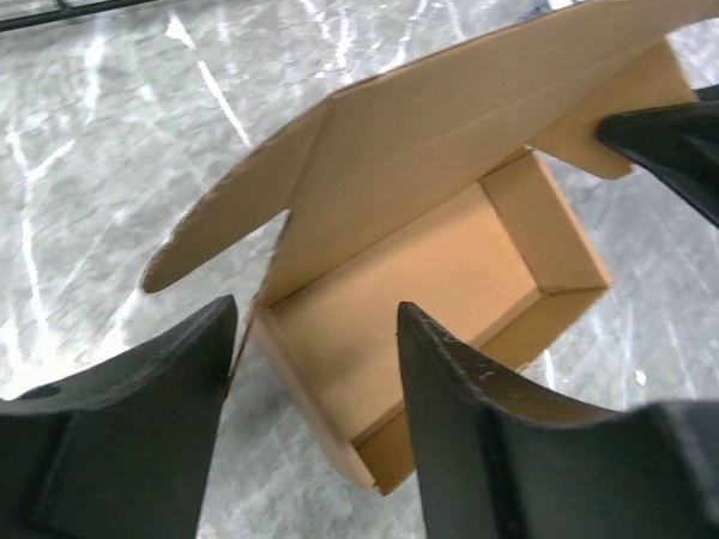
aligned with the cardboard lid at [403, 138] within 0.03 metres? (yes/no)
No
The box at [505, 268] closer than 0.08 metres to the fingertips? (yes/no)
No
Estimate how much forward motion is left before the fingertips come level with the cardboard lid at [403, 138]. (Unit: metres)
0.017
